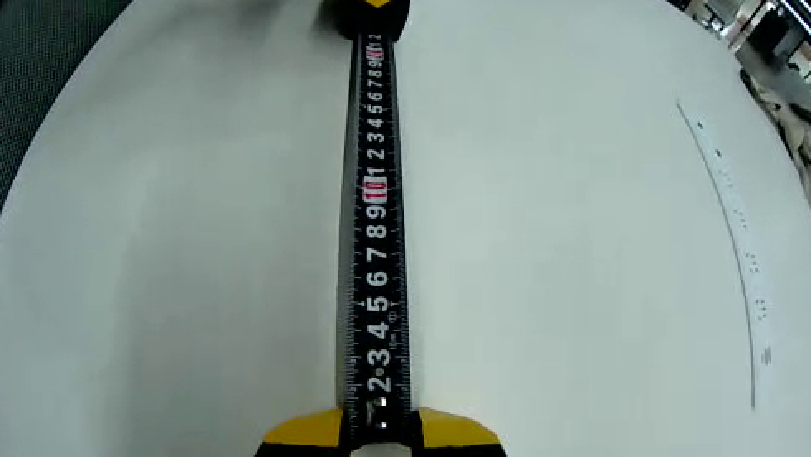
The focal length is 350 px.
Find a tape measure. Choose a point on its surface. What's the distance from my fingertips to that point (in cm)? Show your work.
Where the fingertips would meet: pixel (394, 405), depth ≈ 12.5 cm
Tape measure: pixel (374, 282), depth ≈ 13.2 cm
Ahead = object depth - fingertip depth = 13.2 - 12.5 = 0.7 cm
Right of the fingertips ≈ -0.7 cm
Down from the fingertips ≈ -4.8 cm
Total distance = sqrt(ahead^2 + right^2 + down^2) = sqrt(0.7^2 + (-0.7)^2 + (-4.8)^2) = 4.9 cm
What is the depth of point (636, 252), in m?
0.168
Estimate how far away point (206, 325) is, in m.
0.134
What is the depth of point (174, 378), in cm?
12.4
